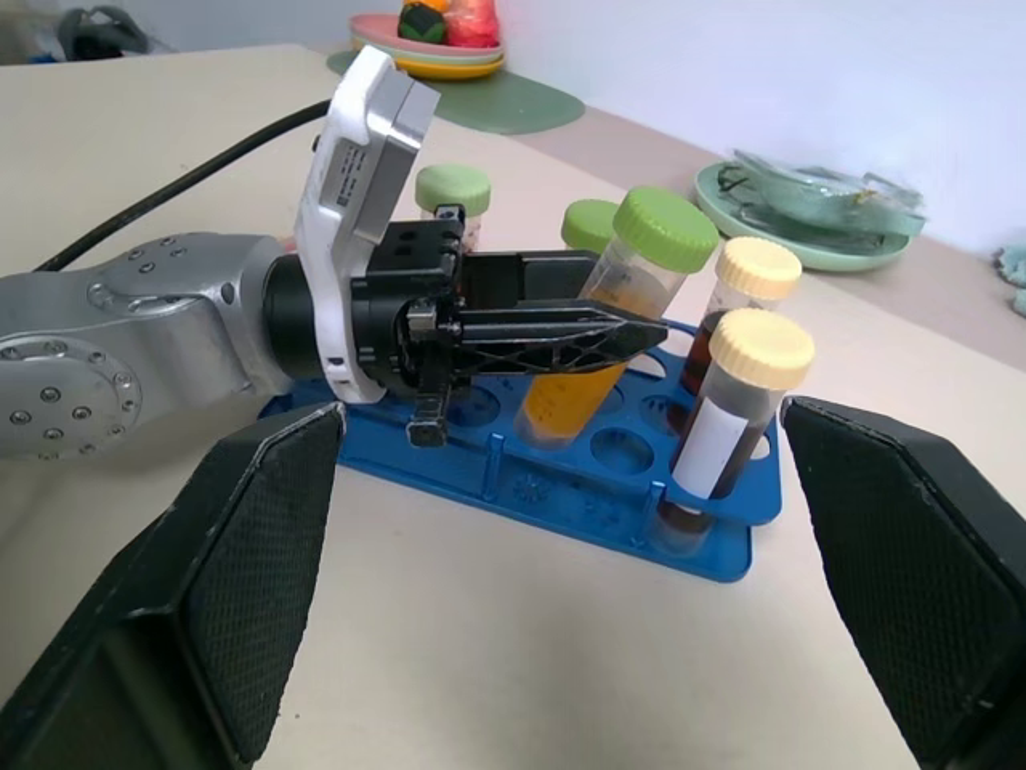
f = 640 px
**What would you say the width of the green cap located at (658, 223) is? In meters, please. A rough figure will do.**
around 0.03 m

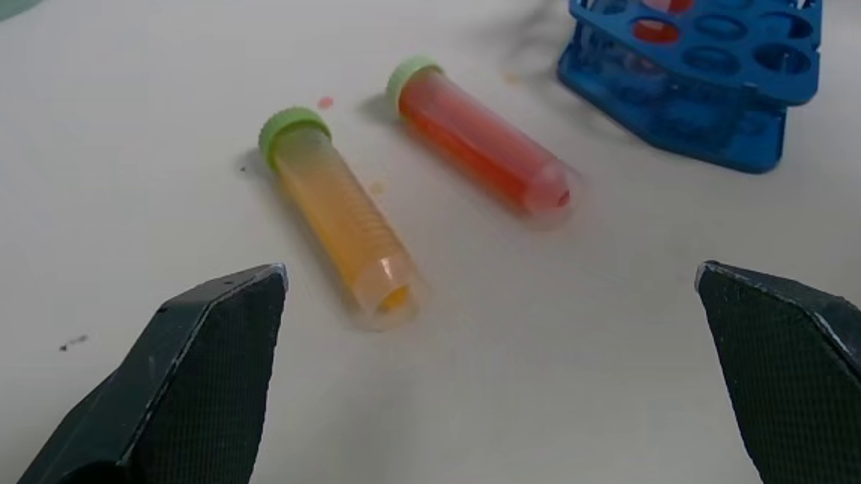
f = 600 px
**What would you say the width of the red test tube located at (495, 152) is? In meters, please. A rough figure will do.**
around 0.03 m

